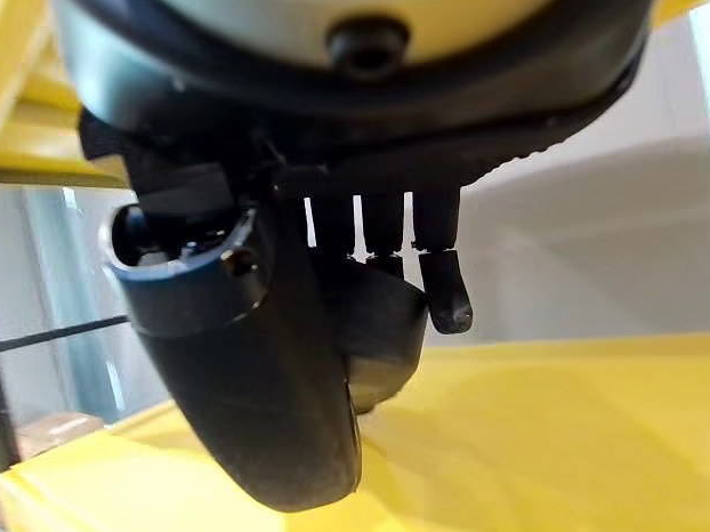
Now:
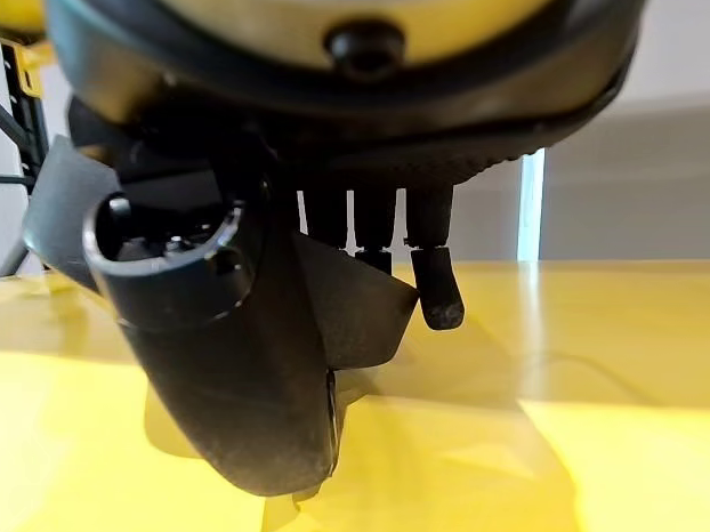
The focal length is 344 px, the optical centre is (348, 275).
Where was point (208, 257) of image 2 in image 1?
moved
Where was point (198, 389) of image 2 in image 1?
on the gripper
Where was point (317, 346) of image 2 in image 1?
on the gripper
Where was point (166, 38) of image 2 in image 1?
on the gripper
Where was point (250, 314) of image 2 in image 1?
on the gripper
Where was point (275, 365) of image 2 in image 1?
on the gripper
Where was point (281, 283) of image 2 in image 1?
on the gripper
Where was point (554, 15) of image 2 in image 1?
on the gripper
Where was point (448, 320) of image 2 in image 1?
moved
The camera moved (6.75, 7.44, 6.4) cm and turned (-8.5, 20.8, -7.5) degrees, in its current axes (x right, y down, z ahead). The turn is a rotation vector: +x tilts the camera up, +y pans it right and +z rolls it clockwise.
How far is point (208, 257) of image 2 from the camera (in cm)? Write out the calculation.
Match in image 1: it moved, so can't triangulate
Depth ≈ 5.4 cm
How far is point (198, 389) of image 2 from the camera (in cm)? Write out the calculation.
Match in image 1: it moves with the camera, so can't triangulate
Depth ≈ 6.4 cm
